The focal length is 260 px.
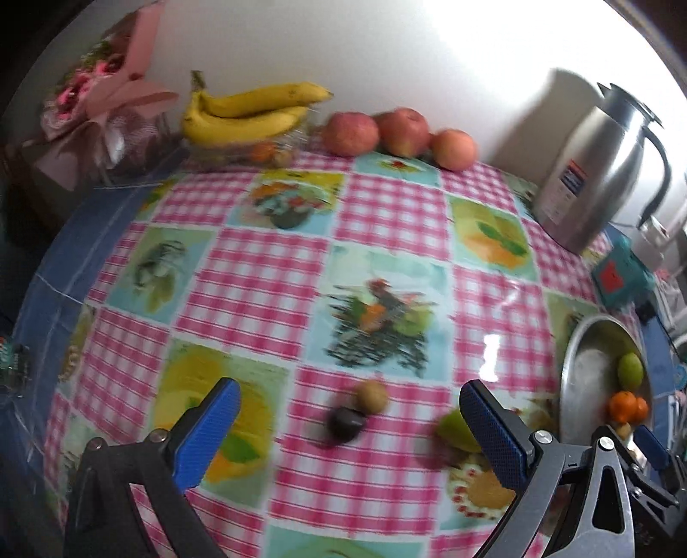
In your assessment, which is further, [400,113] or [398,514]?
[400,113]

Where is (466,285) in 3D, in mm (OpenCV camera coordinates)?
(115, -17, 236)

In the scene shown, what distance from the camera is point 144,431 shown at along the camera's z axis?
152 millimetres

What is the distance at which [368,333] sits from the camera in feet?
0.686

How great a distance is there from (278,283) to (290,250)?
0.037m

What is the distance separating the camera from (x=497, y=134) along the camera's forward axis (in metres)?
0.315

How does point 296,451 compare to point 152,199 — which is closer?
point 296,451

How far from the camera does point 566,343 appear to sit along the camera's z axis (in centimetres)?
21.1

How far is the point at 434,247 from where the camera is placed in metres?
0.255

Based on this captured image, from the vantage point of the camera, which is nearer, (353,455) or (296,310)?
(353,455)

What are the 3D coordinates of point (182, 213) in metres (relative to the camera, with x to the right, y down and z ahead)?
(-0.204, -0.110, 0.265)

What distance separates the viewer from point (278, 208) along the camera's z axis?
0.269m

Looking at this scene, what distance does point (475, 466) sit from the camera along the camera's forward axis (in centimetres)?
15.9

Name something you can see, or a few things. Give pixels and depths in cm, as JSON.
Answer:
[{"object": "green apple", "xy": [455, 429], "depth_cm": 15.2}, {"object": "counter", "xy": [387, 215], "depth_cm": 27.2}]

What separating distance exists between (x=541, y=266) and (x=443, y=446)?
0.242m

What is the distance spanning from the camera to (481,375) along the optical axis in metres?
0.195

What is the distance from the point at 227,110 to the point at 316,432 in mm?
399

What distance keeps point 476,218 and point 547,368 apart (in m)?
0.191
